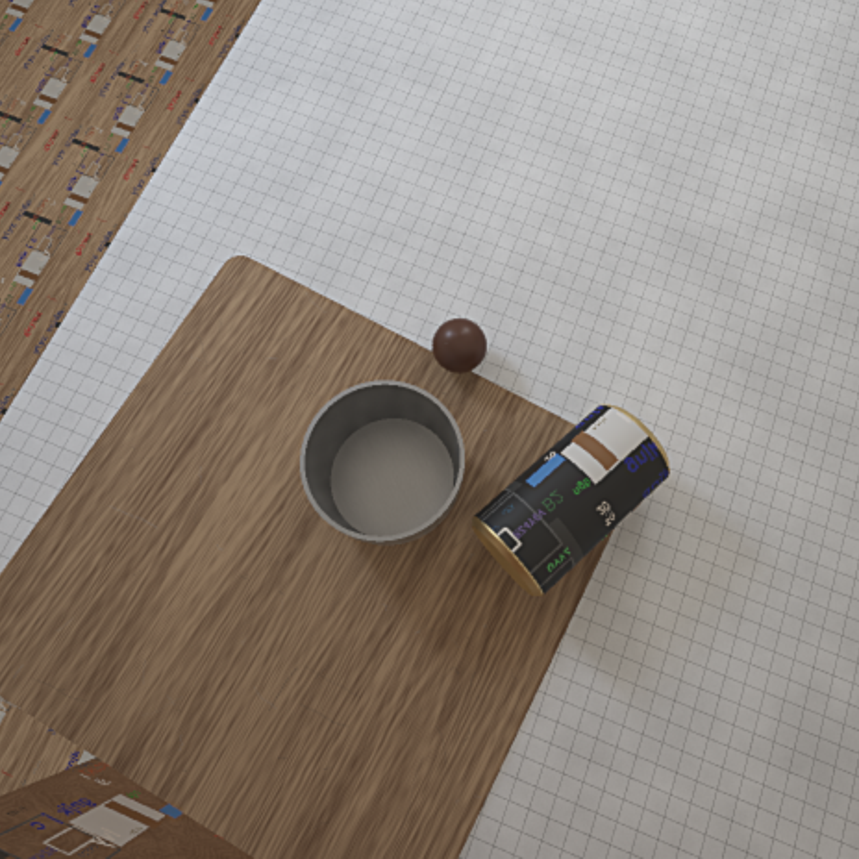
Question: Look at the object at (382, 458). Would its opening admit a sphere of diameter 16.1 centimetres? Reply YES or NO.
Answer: NO

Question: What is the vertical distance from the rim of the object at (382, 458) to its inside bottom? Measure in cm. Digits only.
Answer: 6.3

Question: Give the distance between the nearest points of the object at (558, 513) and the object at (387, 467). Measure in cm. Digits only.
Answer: 1.5

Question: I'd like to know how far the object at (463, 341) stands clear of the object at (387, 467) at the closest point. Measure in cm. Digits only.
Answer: 3.6

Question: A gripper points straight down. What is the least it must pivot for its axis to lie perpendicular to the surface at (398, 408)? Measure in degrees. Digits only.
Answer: 84

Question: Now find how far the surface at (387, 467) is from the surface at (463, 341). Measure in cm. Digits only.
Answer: 10.3

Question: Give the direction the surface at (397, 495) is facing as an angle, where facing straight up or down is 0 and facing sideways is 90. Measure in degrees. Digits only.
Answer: 0

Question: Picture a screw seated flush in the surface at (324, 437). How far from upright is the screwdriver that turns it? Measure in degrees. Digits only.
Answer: 87

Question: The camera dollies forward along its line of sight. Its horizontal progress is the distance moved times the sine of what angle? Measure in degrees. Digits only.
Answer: 15

